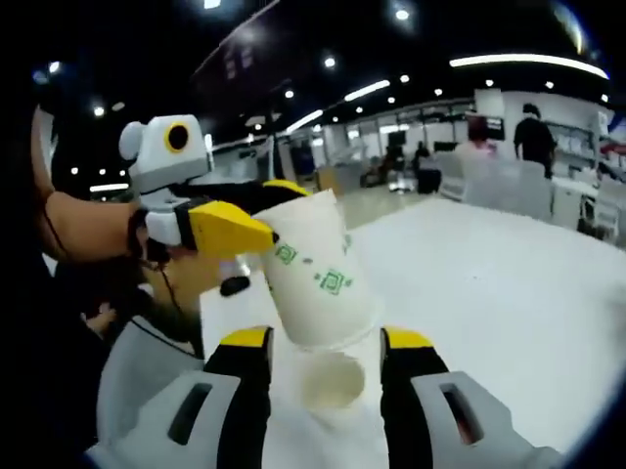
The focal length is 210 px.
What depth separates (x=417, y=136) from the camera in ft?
15.36

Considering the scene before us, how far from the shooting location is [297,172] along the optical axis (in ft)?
19.80

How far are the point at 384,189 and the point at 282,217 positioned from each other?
563.4 cm

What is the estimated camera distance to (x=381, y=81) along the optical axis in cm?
312.5

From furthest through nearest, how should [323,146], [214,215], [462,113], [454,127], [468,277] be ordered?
[323,146] > [454,127] > [462,113] > [468,277] > [214,215]

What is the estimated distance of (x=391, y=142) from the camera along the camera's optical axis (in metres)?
4.28

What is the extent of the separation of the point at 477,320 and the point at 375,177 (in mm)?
5543

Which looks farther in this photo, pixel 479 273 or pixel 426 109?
pixel 426 109

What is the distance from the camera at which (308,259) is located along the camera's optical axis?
0.336 feet

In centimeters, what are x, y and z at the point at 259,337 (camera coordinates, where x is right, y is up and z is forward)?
(-3.1, -5.0, 9.1)

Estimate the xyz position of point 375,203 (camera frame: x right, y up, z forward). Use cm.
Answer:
(110.8, 71.2, 423.3)

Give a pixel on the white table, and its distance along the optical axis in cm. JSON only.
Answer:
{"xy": [489, 293], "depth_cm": 32.6}

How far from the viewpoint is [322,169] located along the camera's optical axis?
535.8 cm

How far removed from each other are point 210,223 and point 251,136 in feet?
21.94

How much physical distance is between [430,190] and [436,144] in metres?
1.27

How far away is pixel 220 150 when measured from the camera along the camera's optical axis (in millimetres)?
5424

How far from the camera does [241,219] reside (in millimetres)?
93

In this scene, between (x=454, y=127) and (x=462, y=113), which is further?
(x=454, y=127)
